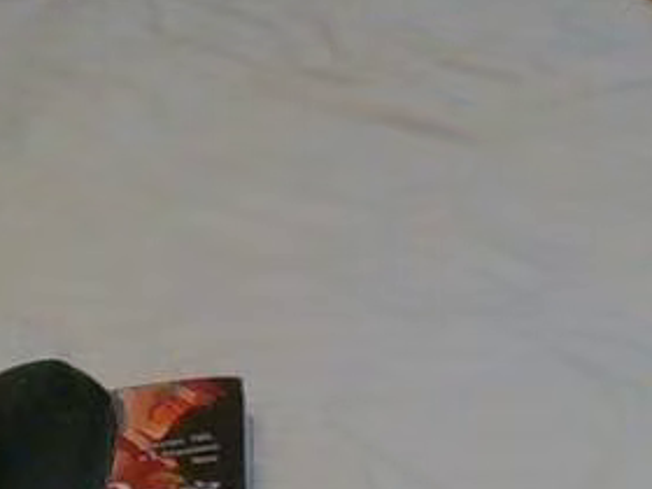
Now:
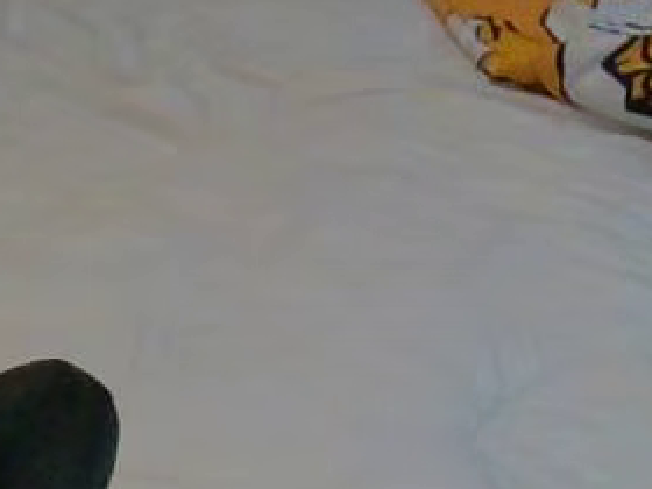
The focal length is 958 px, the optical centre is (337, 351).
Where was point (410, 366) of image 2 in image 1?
out of view
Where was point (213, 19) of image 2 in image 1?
[398, 10]
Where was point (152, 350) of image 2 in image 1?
[625, 395]
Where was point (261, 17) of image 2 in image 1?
[451, 5]
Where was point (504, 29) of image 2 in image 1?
out of view
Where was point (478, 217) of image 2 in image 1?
out of view
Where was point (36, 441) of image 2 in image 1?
on the gripper
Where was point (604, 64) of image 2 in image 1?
out of view
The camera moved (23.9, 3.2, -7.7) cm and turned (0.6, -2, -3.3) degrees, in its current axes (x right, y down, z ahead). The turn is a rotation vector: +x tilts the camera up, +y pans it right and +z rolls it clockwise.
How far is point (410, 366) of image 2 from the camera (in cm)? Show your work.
Match in image 1: out of view, so can't triangulate
Estimated depth ≈ 47.8 cm
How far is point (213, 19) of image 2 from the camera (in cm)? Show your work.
Match in image 1: (398, 10)
Lens distortion: small
With the camera's turn undone = (398, 10) rotated by (-0.6, 2, 3.3) degrees = (451, 25)
Parallax in x = 451 − 213 = 238 px
Pixels from centre = 451 − 337 = 114 px
Depth = (focal length × move right − pixels from centre × move ahead) / parallax = (958 × 23.9 − 114 × (-7.7)) / 238 = (22896.2 − (-877.8)) / 238 = 23774 / 238 = 99.9 cm
